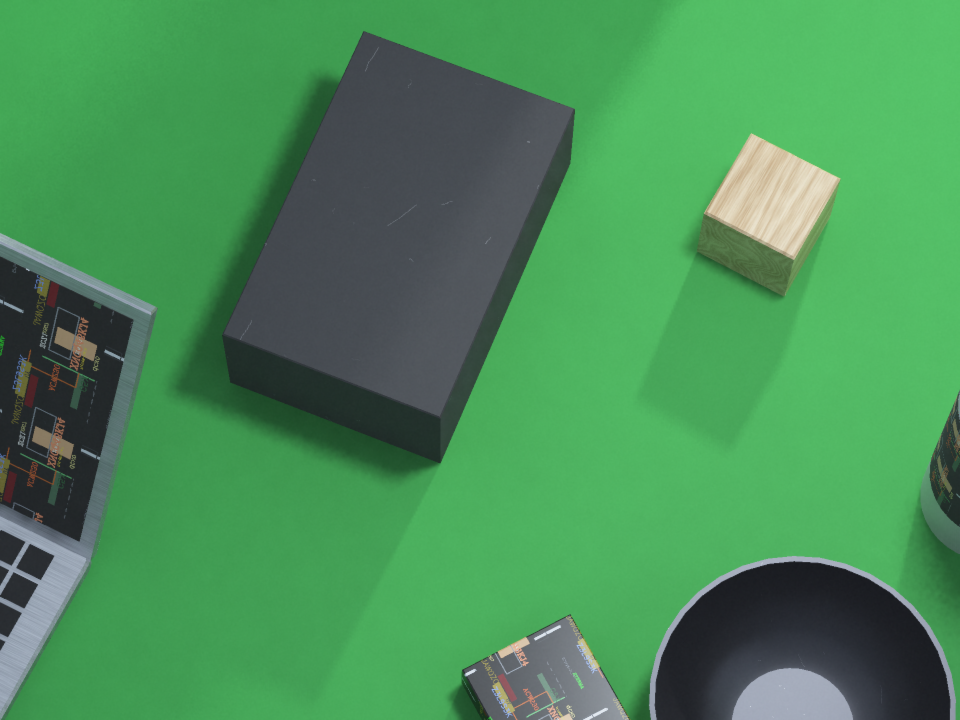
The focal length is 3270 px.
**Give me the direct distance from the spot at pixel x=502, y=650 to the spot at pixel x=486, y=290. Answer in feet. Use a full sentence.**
The spot at pixel x=486, y=290 lies at a distance from the spot at pixel x=502, y=650 of about 0.7 feet.

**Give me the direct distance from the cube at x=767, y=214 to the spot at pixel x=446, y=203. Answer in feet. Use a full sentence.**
The spot at pixel x=446, y=203 lies at a distance from the cube at x=767, y=214 of about 0.6 feet.

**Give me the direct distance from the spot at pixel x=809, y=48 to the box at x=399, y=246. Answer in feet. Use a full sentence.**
The box at x=399, y=246 lies at a distance from the spot at pixel x=809, y=48 of about 1.0 feet.

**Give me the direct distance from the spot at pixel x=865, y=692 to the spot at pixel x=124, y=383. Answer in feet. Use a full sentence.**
The spot at pixel x=124, y=383 lies at a distance from the spot at pixel x=865, y=692 of about 1.5 feet.

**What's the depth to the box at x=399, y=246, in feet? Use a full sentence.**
From where the picture was taken, the box at x=399, y=246 is about 6.1 feet away.

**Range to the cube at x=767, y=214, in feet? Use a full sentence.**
The camera is separated from the cube at x=767, y=214 by 6.2 feet.

